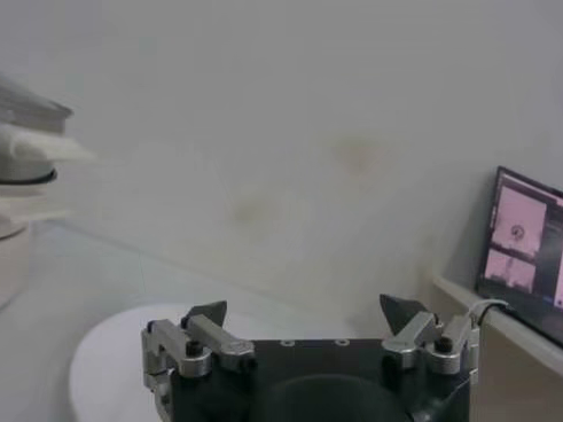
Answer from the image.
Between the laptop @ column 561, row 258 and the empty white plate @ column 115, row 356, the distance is 0.832 metres.
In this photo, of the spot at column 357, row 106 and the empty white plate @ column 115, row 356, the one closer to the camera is the empty white plate @ column 115, row 356.
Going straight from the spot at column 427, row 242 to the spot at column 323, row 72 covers 0.401 metres.
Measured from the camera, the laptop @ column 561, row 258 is 0.759 metres away.
